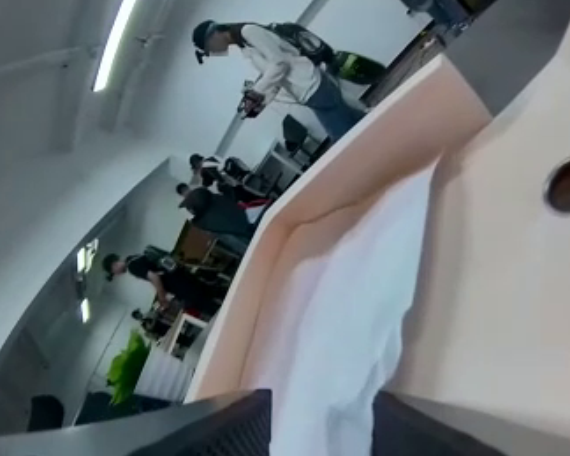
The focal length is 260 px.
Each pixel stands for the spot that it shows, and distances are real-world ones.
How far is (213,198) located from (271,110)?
2617 millimetres

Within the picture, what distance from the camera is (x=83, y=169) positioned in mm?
3459

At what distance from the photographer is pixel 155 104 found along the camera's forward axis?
4206 mm

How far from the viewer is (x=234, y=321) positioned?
0.203 metres

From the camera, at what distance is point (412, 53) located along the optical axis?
301.3 centimetres

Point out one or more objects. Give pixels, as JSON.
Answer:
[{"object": "sheet", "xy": [352, 321]}]

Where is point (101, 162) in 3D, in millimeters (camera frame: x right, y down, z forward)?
(-2779, -1033, 3712)

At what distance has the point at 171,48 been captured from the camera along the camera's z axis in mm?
3650

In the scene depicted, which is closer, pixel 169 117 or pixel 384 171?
pixel 384 171

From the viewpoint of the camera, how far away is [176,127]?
444.3cm

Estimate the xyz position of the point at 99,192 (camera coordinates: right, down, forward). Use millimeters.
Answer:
(-2568, -538, 3408)

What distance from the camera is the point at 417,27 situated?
9.932 ft

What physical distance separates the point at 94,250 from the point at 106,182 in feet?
7.584

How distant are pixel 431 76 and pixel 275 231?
16.9cm

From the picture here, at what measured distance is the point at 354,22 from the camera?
10.400 ft

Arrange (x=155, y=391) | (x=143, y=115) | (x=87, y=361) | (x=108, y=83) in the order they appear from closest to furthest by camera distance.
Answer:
(x=155, y=391) → (x=108, y=83) → (x=143, y=115) → (x=87, y=361)

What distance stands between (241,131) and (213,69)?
1.055 metres

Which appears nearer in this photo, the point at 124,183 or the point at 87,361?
the point at 124,183
